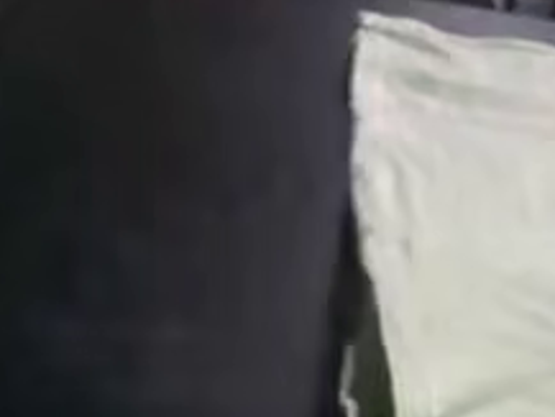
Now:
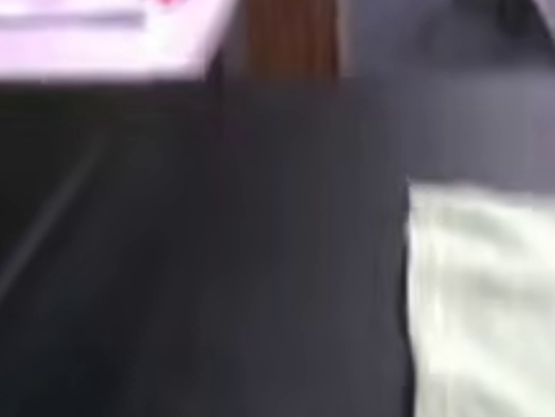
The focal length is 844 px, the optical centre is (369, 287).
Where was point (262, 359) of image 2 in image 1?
[163, 270]
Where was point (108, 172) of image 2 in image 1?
[1, 38]
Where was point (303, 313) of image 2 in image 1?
[218, 223]
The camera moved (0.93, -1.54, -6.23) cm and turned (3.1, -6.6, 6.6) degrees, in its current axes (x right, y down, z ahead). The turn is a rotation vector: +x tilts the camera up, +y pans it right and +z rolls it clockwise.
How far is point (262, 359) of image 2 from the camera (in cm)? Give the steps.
Match in image 1: (163, 270)
Lens distortion: small
Without the rotation = (163, 270) rotated by (-3.1, 6.6, -6.6) degrees = (265, 333)
Disparity in y = 333 - 359 = -26 px
Pixels from centre = 333 - 287 = 46 px
Depth = (focal length * move down - pixels from centre * move ahead) / disparity = (844 * (-1.54) - 46 * (-6.23)) / (-26) = (-1299.76 - (-286.58)) / (-26) = -1013.18 / (-26) = 39.0 cm
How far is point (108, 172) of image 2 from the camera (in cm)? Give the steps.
Match in image 1: (1, 38)
Lens distortion: small
Without the rotation = (1, 38) rotated by (-3.1, 6.6, -6.6) degrees = (94, 132)
Disparity in y = 132 - 172 = -40 px
Pixels from centre = 132 - 287 = -155 px
Depth = (focal length * move down - pixels from centre * move ahead) / disparity = (844 * (-1.54) - (-155) * (-6.23)) / (-40) = (-1299.76 - 965.65) / (-40) = -2265.41 / (-40) = 56.6 cm
